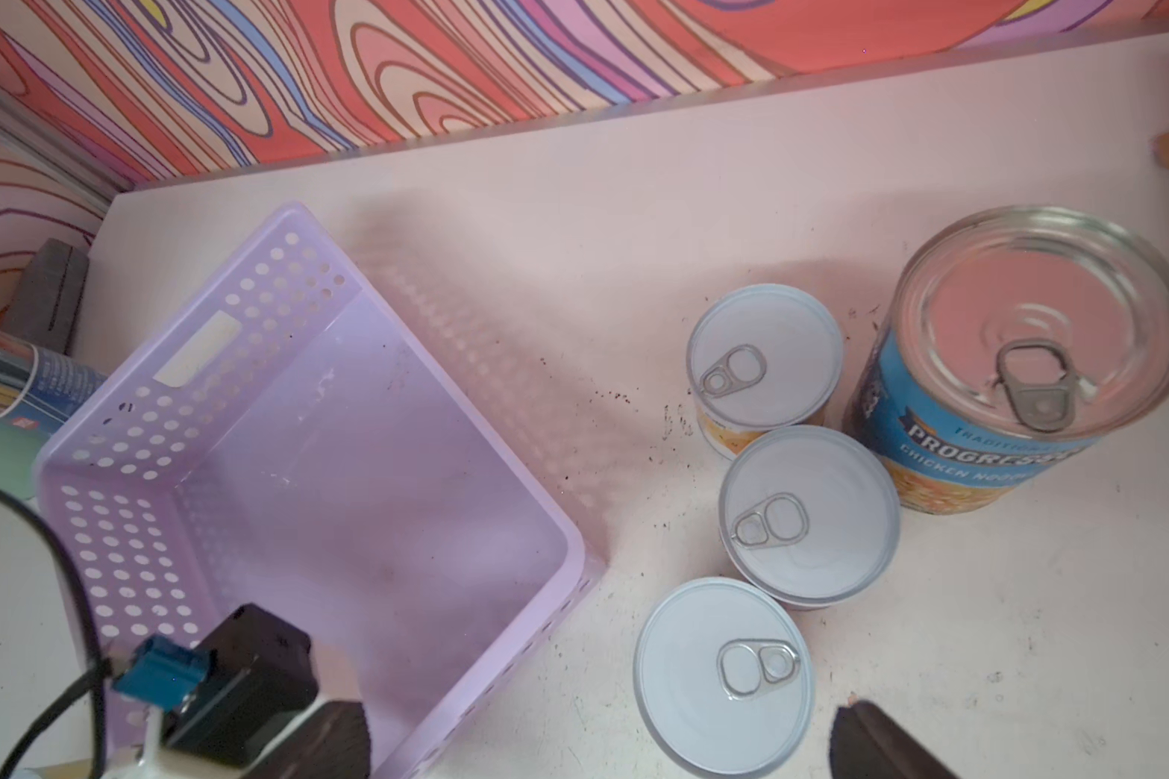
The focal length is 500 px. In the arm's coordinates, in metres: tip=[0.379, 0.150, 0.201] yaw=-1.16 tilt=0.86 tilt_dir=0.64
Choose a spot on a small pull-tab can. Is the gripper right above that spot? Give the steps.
Small pull-tab can: at (732, 678)
Spot straight below the gripper: (688, 688)
Gap right in the image ~ 0.019 m
Gap up in the image ~ 0.004 m
Image right, in the arm's axes = (cos(yaw), sin(yaw)) = (cos(-1.16), sin(-1.16)) = (0.399, -0.917)
Image up, in the arm's axes = (-sin(yaw), cos(yaw)) = (0.917, 0.399)
Move = gap right * image right + gap up * image up = 0.019 * (0.399, -0.917) + 0.004 * (0.917, 0.399) = (0.011, -0.016) m
Target = tip + move = (0.379, 0.150) + (0.011, -0.016) = (0.390, 0.134) m
Length of the move = sqrt(0.011**2 + (-0.016)**2) = 0.019 m
Lined up (within 0.02 m)? 0.019 < 0.02, so yes
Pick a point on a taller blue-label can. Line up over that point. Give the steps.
Taller blue-label can: at (1017, 364)
Spot straight below the gripper: (688, 688)
Gap right in the image ~ 0.127 m
Gap up in the image ~ 0.104 m
Image right, in the arm's axes = (cos(yaw), sin(yaw)) = (cos(-1.16), sin(-1.16)) = (0.399, -0.917)
Image up, in the arm's axes = (-sin(yaw), cos(yaw)) = (0.917, 0.399)
Move = gap right * image right + gap up * image up = 0.127 * (0.399, -0.917) + 0.104 * (0.917, 0.399) = (0.146, -0.075) m
Target = tip + move = (0.379, 0.150) + (0.146, -0.075) = (0.525, 0.075) m
Length of the move = sqrt(0.146**2 + (-0.075)**2) = 0.164 m
Already lined up (within 0.02 m)? 0.164 >= 0.02, so no
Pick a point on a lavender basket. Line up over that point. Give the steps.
Lavender basket: at (350, 465)
Spot straight below the gripper: (688, 688)
Gap right in the image ~ -0.253 m
Gap up in the image ~ 0.132 m
Image right, in the arm's axes = (cos(yaw), sin(yaw)) = (cos(-1.16), sin(-1.16)) = (0.399, -0.917)
Image up, in the arm's axes = (-sin(yaw), cos(yaw)) = (0.917, 0.399)
Move = gap right * image right + gap up * image up = -0.253 * (0.399, -0.917) + 0.132 * (0.917, 0.399) = (0.020, 0.285) m
Target = tip + move = (0.379, 0.150) + (0.020, 0.285) = (0.399, 0.435) m
Length of the move = sqrt(0.020**2 + 0.285**2) = 0.286 m
Already lined up (within 0.02 m)? 0.286 >= 0.02, so no
